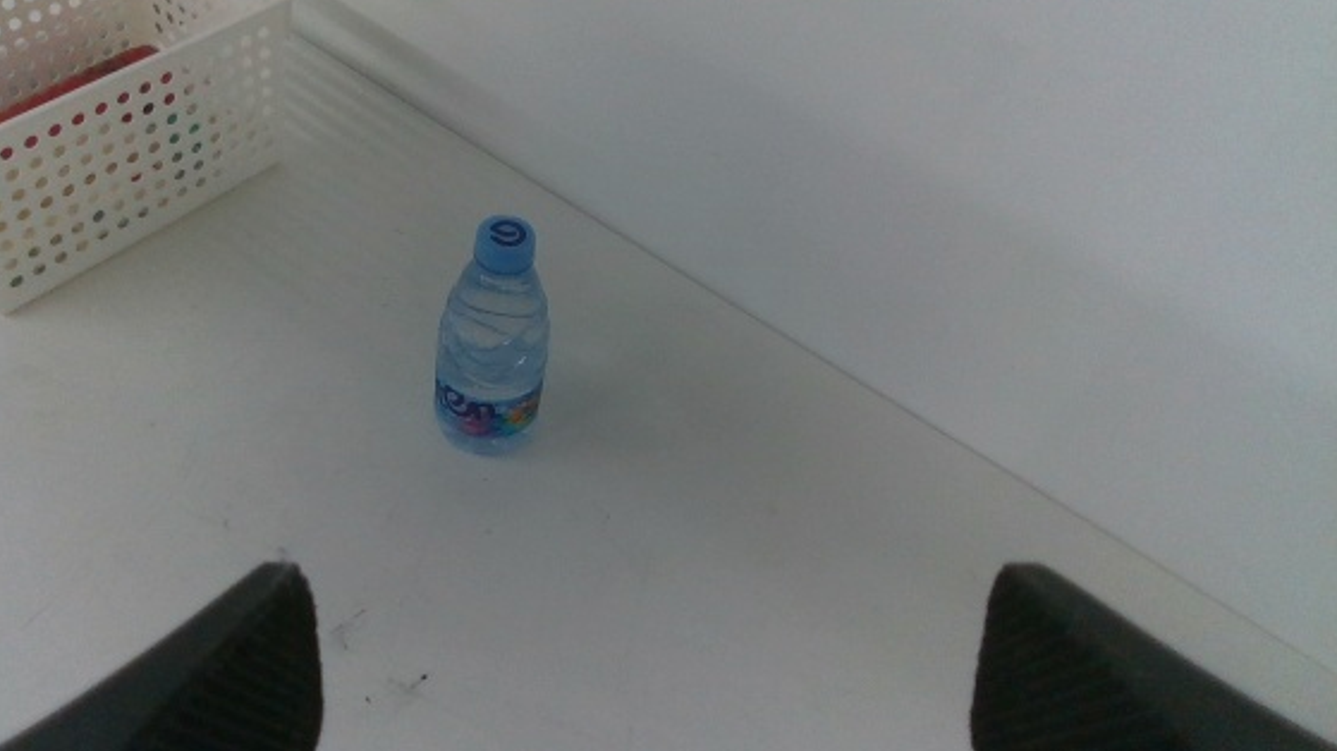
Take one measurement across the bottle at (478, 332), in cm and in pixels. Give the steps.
Real span ≈ 5.8 cm
Edge pixels: (441, 329), (546, 340)
Apparent span = √((546 − 441)² + (340 − 329)²) = 106 px
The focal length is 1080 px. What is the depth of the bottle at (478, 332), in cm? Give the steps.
Depth = focal length × real span / apparent span = 1080 × 5.8 / 106 = 59.1 cm
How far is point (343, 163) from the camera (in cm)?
82.8
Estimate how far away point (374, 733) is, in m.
0.559
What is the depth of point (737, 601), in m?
0.645
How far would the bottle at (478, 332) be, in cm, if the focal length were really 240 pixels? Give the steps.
Depth = focal length × real span / apparent span = 240 × 5.8 / 106 = 13.1 cm
